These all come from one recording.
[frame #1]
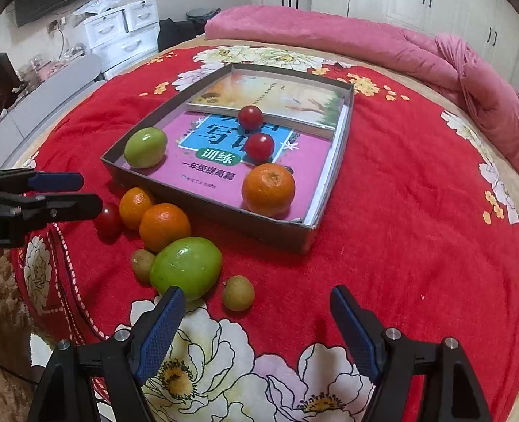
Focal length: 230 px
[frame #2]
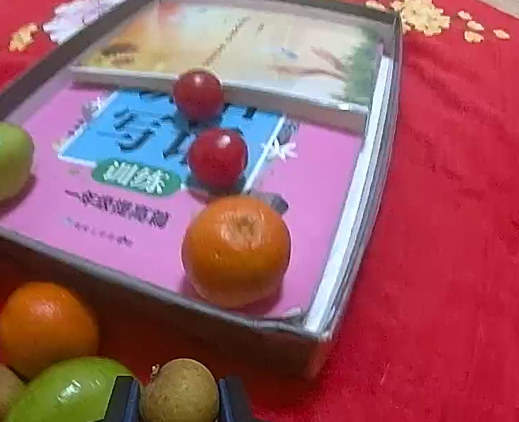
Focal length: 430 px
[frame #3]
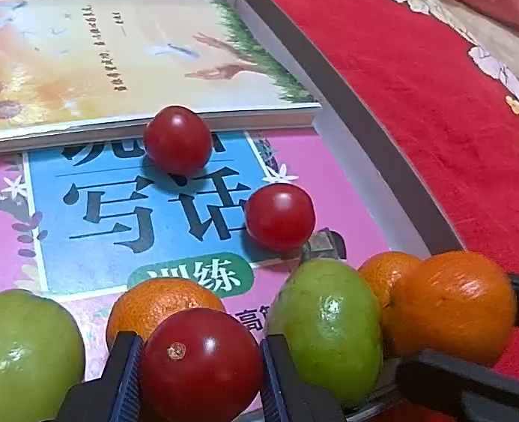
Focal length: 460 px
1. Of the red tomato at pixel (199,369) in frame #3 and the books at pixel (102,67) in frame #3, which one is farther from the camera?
books
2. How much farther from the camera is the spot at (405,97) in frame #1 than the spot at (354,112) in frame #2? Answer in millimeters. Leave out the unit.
78
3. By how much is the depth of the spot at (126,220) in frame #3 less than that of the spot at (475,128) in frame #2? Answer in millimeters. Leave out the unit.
70
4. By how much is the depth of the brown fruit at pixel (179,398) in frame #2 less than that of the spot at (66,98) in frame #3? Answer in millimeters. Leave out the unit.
104
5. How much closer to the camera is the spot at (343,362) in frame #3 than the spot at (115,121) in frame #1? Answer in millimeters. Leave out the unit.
179
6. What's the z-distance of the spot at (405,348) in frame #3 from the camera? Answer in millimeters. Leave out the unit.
134
